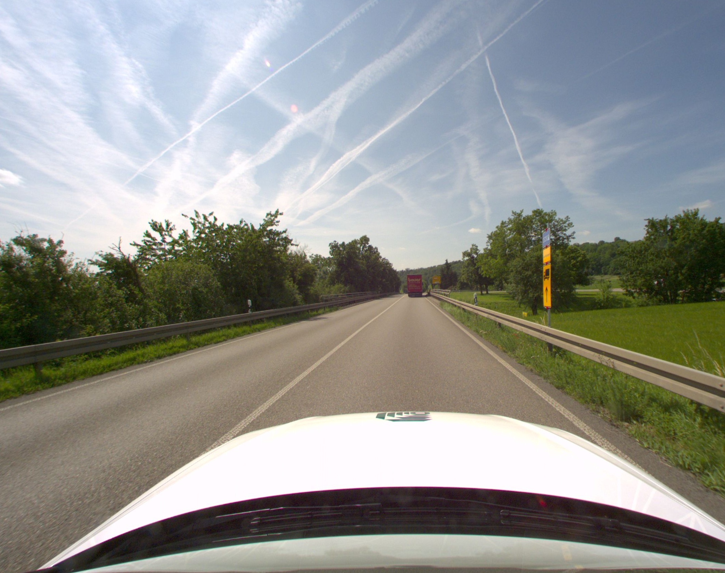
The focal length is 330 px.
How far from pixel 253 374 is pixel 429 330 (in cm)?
698

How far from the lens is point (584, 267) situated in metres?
71.7

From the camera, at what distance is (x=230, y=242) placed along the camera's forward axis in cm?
1803

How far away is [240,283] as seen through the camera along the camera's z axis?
65.9 ft

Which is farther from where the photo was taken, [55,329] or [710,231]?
[710,231]

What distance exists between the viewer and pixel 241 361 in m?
7.67

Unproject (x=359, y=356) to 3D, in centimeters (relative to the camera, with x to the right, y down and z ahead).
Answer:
(-3, 158, 758)

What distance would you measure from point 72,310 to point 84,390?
7.03m

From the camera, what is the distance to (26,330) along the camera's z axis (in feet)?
30.4

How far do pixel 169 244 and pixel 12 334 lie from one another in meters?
12.6

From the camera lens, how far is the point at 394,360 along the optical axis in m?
7.02

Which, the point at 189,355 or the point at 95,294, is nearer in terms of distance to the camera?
the point at 189,355

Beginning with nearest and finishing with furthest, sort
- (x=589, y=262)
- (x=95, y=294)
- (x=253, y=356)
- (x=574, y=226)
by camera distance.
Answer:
1. (x=253, y=356)
2. (x=95, y=294)
3. (x=574, y=226)
4. (x=589, y=262)

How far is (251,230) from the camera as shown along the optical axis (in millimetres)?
21361

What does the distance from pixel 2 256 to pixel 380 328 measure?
10.5 meters

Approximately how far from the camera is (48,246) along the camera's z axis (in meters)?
10.9

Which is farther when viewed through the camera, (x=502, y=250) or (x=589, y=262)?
(x=589, y=262)

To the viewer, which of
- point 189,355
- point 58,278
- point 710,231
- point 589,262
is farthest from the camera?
point 589,262

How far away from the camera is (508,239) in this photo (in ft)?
193

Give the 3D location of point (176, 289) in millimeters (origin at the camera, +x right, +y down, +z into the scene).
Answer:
(-8222, 130, 15814)

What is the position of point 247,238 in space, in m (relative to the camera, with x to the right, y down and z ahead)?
(-6.49, -2.72, 19.77)

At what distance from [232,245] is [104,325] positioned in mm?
9662

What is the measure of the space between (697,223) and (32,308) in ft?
159
